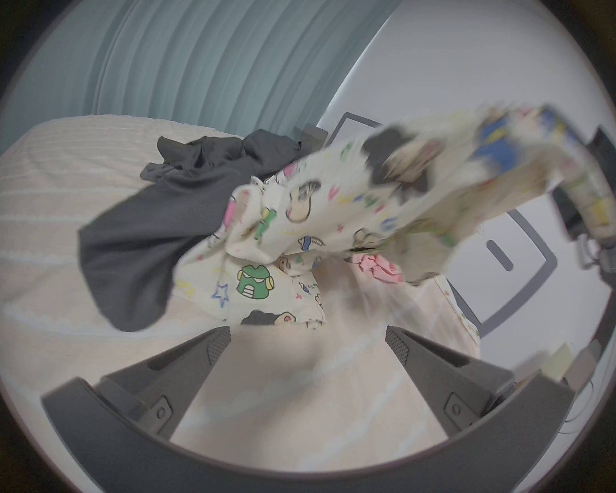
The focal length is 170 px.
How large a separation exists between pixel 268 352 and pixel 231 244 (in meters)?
0.11

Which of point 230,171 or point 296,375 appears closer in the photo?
point 296,375

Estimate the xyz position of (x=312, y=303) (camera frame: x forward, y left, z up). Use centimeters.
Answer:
(20.6, -0.7, -7.4)

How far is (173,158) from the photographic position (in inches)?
8.81

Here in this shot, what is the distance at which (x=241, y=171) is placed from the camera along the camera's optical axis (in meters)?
0.18

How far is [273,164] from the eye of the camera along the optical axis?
10.81 inches

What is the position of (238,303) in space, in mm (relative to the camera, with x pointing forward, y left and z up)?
(163, 73, -62)

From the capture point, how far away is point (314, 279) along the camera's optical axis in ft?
0.81

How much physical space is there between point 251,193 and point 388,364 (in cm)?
28.0

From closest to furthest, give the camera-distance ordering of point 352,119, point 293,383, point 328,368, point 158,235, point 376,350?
point 158,235, point 293,383, point 328,368, point 376,350, point 352,119

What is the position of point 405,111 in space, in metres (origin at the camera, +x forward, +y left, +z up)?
(0.699, -0.562, 0.770)

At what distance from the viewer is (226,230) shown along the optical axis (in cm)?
15.2

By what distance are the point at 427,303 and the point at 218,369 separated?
48.4 cm

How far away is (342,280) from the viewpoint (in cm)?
28.3

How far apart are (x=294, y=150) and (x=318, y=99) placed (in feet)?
4.55

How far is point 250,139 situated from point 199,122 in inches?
42.17

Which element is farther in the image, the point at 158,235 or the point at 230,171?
the point at 230,171

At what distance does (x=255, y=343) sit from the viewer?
144 millimetres

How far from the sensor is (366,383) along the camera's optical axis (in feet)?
0.51

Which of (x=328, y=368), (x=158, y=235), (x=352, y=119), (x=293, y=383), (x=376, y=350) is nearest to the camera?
(x=158, y=235)

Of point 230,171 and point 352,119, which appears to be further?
point 352,119

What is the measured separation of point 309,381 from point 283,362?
1.30 inches

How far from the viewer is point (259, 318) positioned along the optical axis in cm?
16.3
